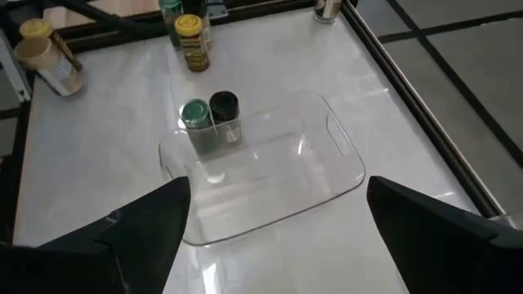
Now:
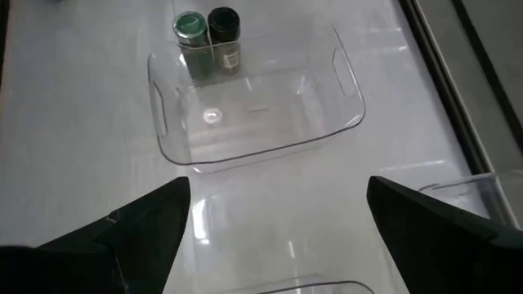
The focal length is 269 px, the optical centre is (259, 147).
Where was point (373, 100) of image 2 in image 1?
[370, 154]
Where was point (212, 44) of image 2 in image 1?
[215, 124]
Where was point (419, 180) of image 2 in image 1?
hidden
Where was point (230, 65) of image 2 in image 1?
[233, 139]
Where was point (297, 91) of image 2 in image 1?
[298, 153]
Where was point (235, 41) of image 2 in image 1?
[236, 119]
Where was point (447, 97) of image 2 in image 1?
[440, 143]
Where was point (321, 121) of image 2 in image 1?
[325, 182]
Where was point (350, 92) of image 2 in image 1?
[348, 153]
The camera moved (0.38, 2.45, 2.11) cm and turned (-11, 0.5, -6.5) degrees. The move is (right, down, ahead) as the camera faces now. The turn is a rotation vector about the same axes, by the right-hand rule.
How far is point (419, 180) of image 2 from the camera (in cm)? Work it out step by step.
Match in image 1: hidden, so can't triangulate
Depth: about 41.6 cm
